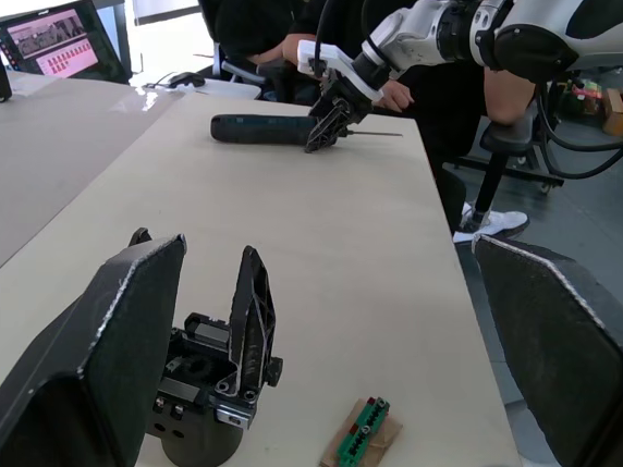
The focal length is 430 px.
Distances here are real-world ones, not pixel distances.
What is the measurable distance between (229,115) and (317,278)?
0.296 m

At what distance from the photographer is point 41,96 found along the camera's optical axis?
2.111 feet

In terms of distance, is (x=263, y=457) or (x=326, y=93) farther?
(x=326, y=93)

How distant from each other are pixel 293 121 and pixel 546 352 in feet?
1.729

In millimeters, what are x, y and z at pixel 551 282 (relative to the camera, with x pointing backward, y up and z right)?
(-73, -8, 40)

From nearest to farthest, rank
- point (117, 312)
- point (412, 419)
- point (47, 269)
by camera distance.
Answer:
1. point (117, 312)
2. point (412, 419)
3. point (47, 269)

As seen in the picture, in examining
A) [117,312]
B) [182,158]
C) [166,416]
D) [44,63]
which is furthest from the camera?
[44,63]

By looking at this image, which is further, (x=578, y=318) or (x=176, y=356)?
(x=176, y=356)

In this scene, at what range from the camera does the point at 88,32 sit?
3.210 ft

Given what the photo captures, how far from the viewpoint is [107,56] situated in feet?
3.408

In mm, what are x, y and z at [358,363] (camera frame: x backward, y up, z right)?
(-301, -89, 32)

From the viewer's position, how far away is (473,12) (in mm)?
407

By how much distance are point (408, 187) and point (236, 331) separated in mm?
372

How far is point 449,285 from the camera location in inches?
14.80

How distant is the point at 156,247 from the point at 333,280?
0.950 feet

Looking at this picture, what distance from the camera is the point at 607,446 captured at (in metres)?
0.065

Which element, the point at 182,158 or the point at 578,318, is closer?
the point at 578,318

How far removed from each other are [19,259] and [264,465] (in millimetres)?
272

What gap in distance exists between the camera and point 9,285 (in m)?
0.331

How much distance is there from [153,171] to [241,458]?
354mm

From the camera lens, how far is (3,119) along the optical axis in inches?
22.34

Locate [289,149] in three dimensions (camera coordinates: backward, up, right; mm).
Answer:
(-568, 111, -30)

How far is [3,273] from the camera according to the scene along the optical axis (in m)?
0.341
